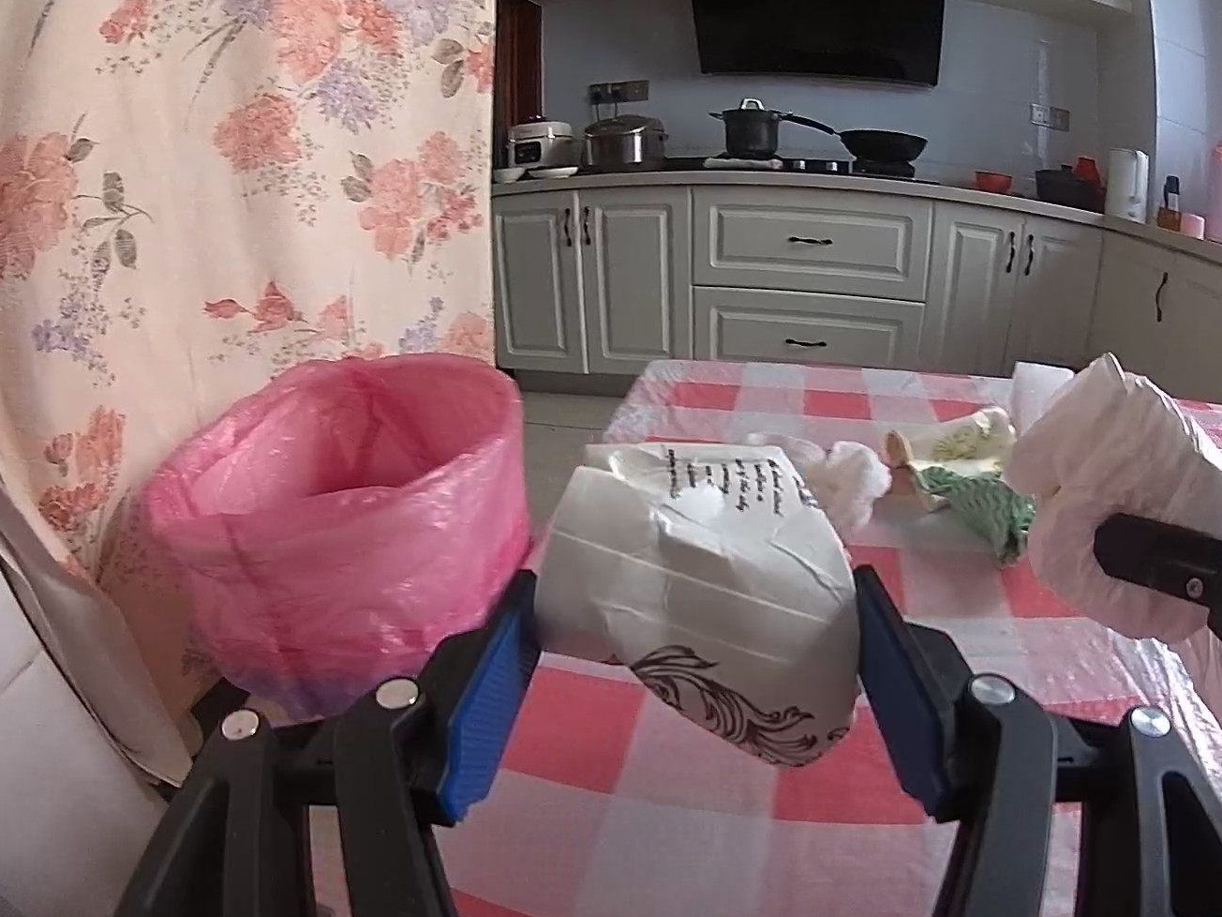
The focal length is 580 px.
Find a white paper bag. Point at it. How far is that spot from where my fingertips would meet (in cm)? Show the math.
Where the fingertips would meet: at (694, 587), depth ≈ 13.1 cm
White paper bag: at (695, 565), depth ≈ 10.5 cm
Forward = object depth - fingertip depth = 10.5 - 13.1 = -2.6 cm
Right of the fingertips ≈ 0.0 cm
Down from the fingertips ≈ -1.1 cm
Distance = sqrt(forward^2 + right^2 + down^2) = sqrt((-2.6)^2 + 0.0^2 + (-1.1)^2) = 2.8 cm
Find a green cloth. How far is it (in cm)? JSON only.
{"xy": [987, 506], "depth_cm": 29.4}
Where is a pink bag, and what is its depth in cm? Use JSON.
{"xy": [341, 523], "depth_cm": 19.3}
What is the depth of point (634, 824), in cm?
17.0
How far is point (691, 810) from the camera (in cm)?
17.6
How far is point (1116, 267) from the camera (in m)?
1.35
